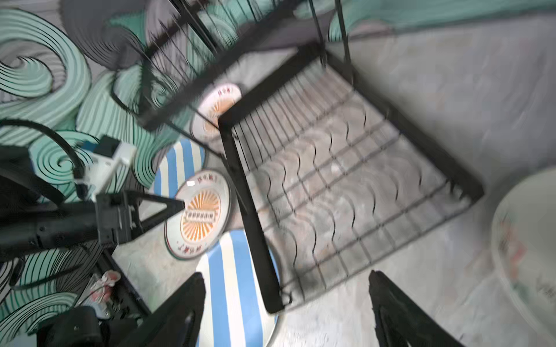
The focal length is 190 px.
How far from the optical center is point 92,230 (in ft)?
0.853

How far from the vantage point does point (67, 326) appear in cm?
31.2

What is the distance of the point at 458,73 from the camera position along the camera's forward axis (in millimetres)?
327

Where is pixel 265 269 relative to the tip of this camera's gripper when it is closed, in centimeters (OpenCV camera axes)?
(-2.9, 8.7, 19.5)

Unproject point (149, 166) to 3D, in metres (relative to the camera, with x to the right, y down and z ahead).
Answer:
(-0.457, -0.012, 0.653)

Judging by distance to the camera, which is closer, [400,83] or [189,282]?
[189,282]

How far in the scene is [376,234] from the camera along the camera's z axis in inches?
11.29

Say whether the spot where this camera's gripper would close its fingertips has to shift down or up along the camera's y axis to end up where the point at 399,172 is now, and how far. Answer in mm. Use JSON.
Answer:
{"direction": "up", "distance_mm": 47}

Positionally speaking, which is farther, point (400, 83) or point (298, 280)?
point (400, 83)

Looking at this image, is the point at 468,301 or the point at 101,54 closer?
the point at 468,301

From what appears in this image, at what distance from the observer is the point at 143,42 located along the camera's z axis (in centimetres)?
57.7

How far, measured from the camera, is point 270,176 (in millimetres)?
414

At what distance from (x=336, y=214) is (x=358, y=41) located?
1.259 ft

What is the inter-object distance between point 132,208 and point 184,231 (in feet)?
0.751

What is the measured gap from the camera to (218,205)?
1.468ft

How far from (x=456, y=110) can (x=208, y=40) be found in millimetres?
768

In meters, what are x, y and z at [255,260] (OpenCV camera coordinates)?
(-0.045, 0.127, 0.295)

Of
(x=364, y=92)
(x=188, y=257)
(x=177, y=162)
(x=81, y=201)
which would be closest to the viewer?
(x=81, y=201)

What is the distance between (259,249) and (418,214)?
0.236 metres

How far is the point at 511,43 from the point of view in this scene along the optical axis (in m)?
0.309

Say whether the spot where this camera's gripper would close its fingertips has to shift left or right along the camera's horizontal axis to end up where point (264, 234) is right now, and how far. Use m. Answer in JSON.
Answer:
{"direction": "left", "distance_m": 0.038}

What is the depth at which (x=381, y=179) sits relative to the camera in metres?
0.312

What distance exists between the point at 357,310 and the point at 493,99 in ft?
1.257

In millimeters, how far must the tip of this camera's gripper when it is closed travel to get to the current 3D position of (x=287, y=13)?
209

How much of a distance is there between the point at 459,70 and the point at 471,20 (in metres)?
0.149

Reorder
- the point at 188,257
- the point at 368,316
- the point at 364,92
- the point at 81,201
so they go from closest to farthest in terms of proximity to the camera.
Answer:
1. the point at 368,316
2. the point at 81,201
3. the point at 364,92
4. the point at 188,257

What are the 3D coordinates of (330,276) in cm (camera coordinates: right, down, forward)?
(6.7, 14.8, 29.3)
